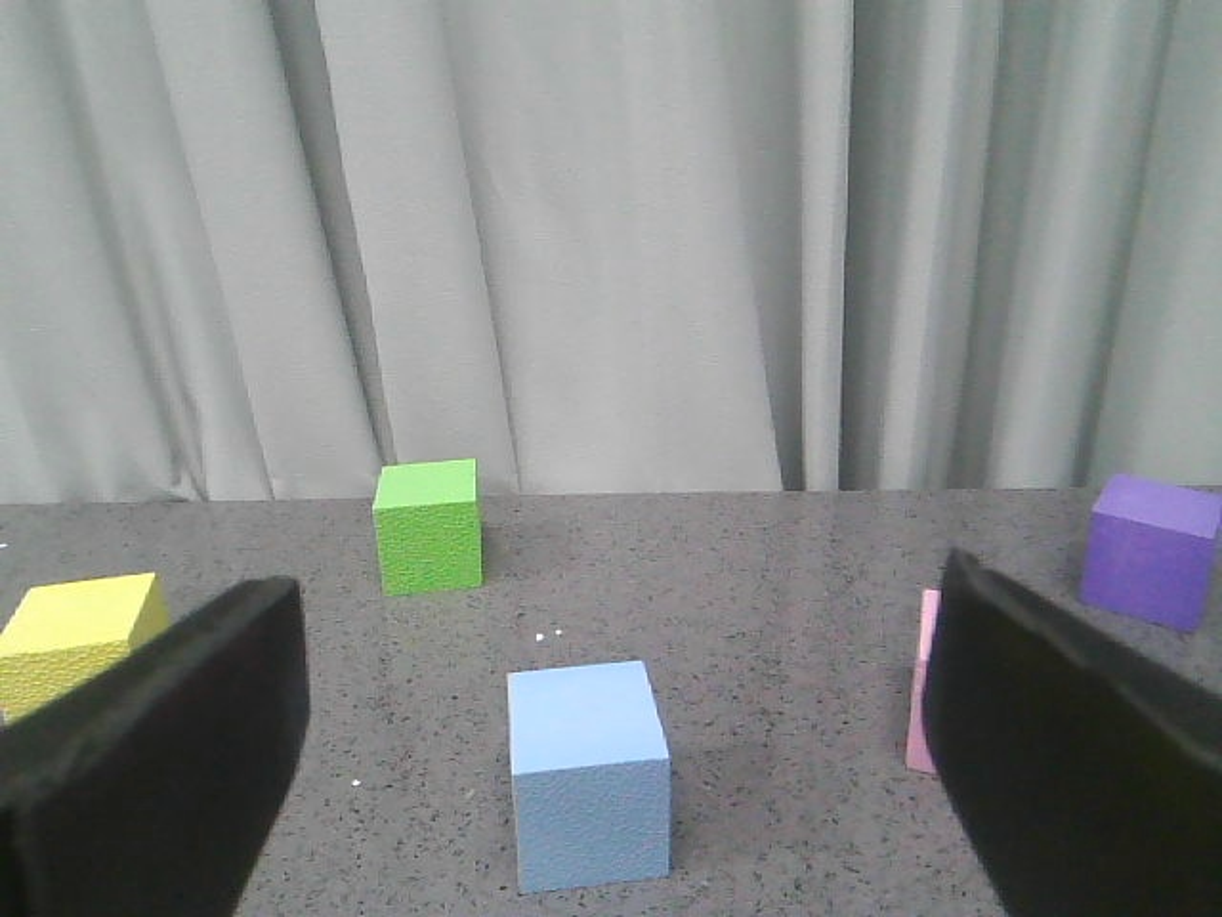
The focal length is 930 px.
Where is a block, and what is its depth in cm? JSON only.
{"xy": [587, 740], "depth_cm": 36.4}
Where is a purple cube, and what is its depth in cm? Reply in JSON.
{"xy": [1152, 545], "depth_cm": 51.4}
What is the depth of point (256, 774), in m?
0.088
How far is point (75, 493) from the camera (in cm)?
71.2
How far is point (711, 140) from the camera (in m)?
0.608
